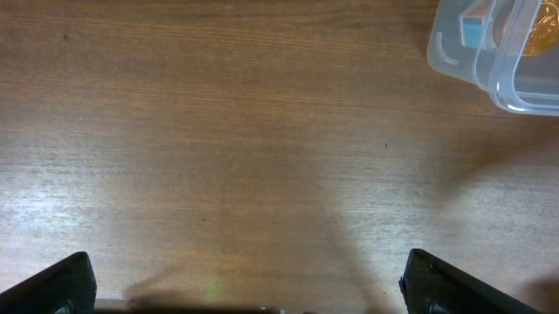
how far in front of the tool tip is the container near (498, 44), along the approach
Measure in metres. 0.103 m
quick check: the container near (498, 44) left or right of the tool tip right
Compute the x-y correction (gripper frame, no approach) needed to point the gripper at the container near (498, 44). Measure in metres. right 0.129 m, up 0.051 m
